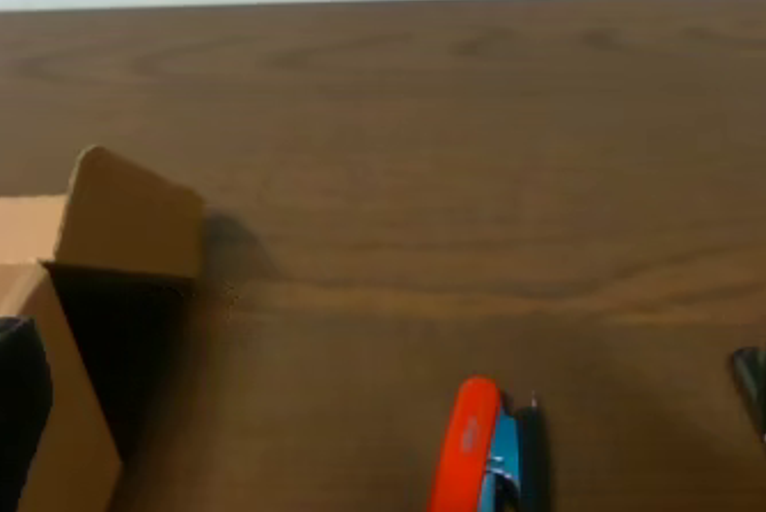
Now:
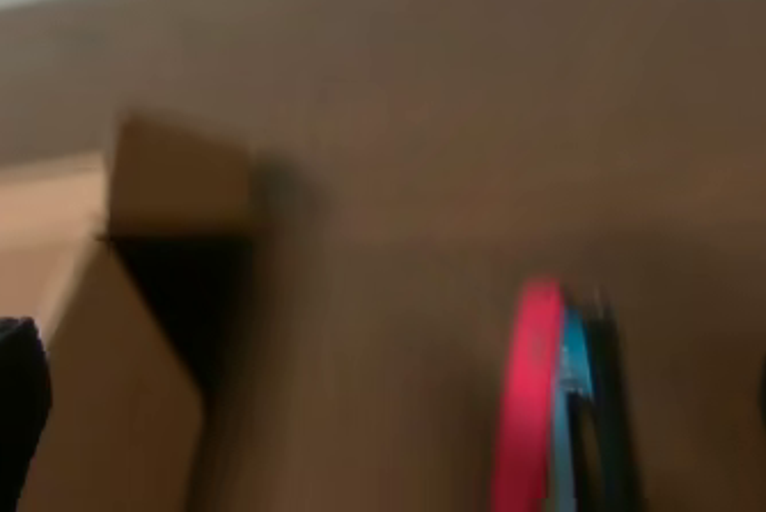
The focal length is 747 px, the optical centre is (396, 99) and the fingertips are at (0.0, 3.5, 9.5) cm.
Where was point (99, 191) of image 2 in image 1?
[57, 217]
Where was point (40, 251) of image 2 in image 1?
out of view
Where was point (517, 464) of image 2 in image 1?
out of view
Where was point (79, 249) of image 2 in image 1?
[26, 273]
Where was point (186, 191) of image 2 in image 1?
[135, 232]
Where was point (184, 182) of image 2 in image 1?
[134, 222]
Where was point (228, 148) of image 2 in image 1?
[186, 192]
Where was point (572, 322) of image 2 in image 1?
[504, 407]
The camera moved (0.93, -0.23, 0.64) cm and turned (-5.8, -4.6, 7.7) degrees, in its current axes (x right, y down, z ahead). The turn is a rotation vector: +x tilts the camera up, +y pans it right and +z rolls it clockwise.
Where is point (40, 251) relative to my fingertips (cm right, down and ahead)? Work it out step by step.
Match in image 1: out of view, so can't triangulate
Estimated depth ≈ 23.7 cm
Right of the camera = (x - centre x) × depth / focal length = (40 - 396) × 23.7 / 747 = -11.3 cm
Down from the camera = (y - centre y) × depth / focal length = (251 - 99) × 23.7 / 747 = 4.8 cm
Offset = (right, down, depth) - fingertips = (-11.3, 4.8, 23.7) - (0.0, 3.5, 9.5) = (-11.3, 1.3, 14.2) cm
Between the fingers? no
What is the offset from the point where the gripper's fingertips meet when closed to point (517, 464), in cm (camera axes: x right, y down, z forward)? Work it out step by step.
Match in image 1: out of view, so can't triangulate
Estimated depth ≈ 22.7 cm
Right of the camera = (x - centre x) × depth / focal length = (517 - 396) × 22.7 / 747 = 3.7 cm
Down from the camera = (y - centre y) × depth / focal length = (464 - 99) × 22.7 / 747 = 11.1 cm
Offset = (right, down, depth) - fingertips = (3.7, 11.1, 22.7) - (0.0, 3.5, 9.5) = (3.7, 7.6, 13.2) cm
Between the fingers? no
